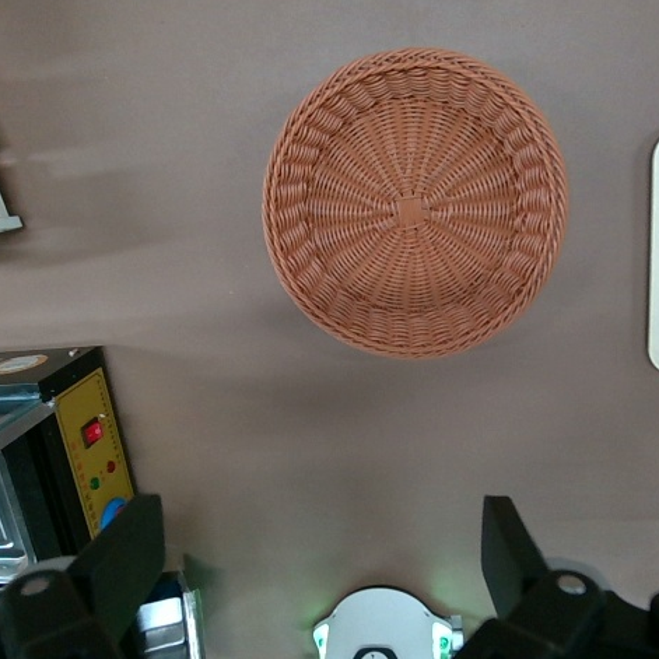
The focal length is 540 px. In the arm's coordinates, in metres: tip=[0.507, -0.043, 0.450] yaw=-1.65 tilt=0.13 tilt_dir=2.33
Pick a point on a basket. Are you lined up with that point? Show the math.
Basket: at (416, 200)
Spot straight below the gripper: (390, 272)
Error right in the picture ≈ 0.027 m
Error up in the picture ≈ 0.075 m
Picture right, in the arm's axes = (cos(yaw), sin(yaw)) = (cos(-1.65), sin(-1.65)) = (-0.079, -0.997)
Picture up, in the arm's axes = (-sin(yaw), cos(yaw)) = (0.997, -0.079)
Move = error right × picture right + error up × picture up = 0.027 × (-0.079, -0.997) + 0.075 × (0.997, -0.079) = (0.073, -0.033) m
New position = tip + move = (0.507, -0.043) + (0.073, -0.033) = (0.580, -0.076) m
Length of the move = √(0.073² + (-0.033)²) = 0.080 m
Lined up (within 0.02 m)? 0.080 ≥ 0.02, so no
